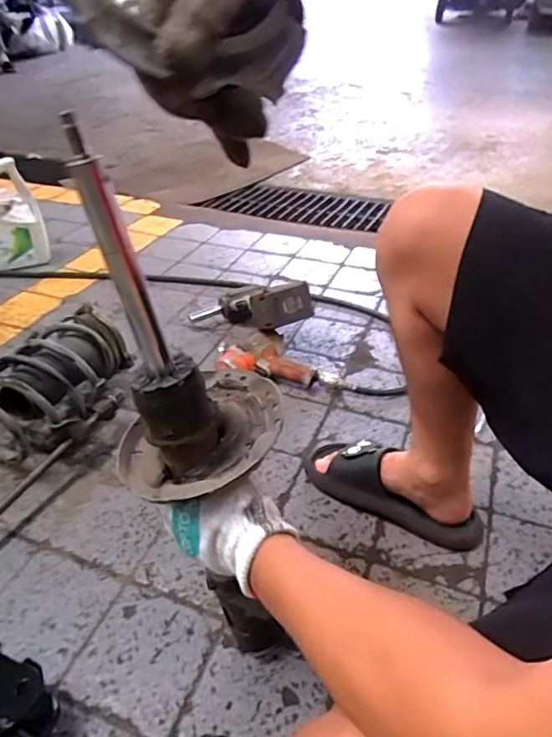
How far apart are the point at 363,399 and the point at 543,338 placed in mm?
547

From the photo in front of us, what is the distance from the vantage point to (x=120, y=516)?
0.826 m

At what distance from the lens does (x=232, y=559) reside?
454 millimetres

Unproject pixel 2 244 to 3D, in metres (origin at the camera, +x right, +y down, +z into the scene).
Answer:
(-0.829, -0.376, 1.574)

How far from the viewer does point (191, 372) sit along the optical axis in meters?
0.445

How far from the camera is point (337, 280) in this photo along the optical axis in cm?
145.3

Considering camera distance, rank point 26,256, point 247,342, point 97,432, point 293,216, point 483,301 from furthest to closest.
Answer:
point 293,216 → point 26,256 → point 247,342 → point 97,432 → point 483,301

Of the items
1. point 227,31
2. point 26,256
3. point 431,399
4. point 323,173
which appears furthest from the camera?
point 323,173

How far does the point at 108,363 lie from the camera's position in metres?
1.023

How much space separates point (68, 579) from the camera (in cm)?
73.9

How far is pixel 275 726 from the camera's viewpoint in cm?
58.7

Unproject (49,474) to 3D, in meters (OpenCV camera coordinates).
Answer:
(-0.392, 0.184, 0.903)

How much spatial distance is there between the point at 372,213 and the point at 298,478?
140.0cm

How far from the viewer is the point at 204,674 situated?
633mm

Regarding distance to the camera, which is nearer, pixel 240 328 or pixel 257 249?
pixel 240 328

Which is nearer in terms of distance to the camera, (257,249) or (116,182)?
(257,249)

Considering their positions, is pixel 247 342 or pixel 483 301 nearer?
pixel 483 301

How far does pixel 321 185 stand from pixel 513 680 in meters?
2.268

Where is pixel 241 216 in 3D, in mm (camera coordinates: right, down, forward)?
(-131, -575, 1970)

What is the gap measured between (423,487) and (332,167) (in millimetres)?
2079

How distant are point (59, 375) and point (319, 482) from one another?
1.578 ft

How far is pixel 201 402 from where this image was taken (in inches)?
18.09

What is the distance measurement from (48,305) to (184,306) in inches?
14.91
